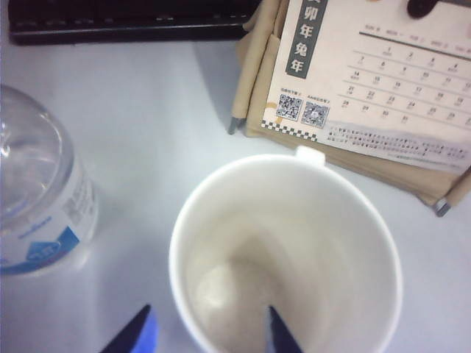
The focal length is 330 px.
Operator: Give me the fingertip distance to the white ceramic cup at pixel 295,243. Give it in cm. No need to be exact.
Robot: 10 centimetres.
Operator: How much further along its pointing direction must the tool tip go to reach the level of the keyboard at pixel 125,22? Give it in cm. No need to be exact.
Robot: 28 centimetres.
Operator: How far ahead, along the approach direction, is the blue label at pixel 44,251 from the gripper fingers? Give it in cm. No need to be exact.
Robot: 8 centimetres.
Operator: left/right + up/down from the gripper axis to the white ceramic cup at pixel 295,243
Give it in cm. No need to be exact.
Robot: Right by 4 centimetres, then down by 4 centimetres.
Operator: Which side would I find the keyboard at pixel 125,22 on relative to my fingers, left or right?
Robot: Left.
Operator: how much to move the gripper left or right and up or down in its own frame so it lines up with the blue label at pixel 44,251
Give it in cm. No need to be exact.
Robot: Left by 10 centimetres, then down by 5 centimetres.
